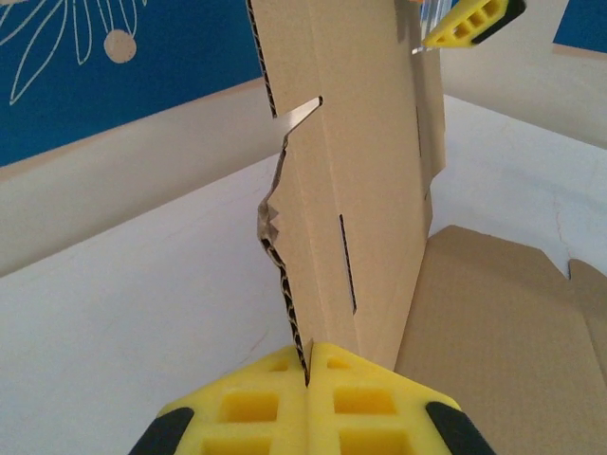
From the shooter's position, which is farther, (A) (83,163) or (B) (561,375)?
(A) (83,163)

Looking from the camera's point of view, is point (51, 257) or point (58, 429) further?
point (51, 257)

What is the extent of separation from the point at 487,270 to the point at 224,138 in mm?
420

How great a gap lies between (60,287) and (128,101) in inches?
9.54

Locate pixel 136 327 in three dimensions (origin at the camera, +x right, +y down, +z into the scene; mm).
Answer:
(-180, 108, 398)

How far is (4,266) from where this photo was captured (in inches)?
18.13

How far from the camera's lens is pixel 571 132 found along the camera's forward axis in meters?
0.683

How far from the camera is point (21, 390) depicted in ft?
1.152

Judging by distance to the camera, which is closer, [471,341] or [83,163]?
[471,341]

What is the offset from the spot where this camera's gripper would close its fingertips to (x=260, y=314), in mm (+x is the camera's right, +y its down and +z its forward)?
(-49, 60, 311)

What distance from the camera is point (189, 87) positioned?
0.510 meters

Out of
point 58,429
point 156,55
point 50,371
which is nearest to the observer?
point 58,429

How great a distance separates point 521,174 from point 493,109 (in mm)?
269

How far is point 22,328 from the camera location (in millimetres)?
403

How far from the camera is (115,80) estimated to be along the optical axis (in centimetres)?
44.4

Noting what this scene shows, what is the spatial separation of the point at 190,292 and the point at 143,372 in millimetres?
100

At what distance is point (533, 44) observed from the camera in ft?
2.195

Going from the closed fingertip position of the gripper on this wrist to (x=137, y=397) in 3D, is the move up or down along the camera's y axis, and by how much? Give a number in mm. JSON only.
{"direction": "down", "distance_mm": 123}

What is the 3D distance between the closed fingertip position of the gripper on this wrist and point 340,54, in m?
0.127

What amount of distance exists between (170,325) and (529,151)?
616 mm

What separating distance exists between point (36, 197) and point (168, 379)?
28.2 centimetres

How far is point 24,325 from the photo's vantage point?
1.328 feet

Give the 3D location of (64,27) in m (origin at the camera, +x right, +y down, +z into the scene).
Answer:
(-0.251, -0.210, 0.388)

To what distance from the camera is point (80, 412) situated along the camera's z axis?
0.333 metres

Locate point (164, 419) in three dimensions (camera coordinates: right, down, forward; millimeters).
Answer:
(-23, 31, 60)

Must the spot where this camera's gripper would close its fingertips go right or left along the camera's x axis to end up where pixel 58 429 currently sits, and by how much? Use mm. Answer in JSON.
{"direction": "left", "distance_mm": 216}

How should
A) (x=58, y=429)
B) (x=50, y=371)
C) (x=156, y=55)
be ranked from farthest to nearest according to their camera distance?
(x=156, y=55)
(x=50, y=371)
(x=58, y=429)
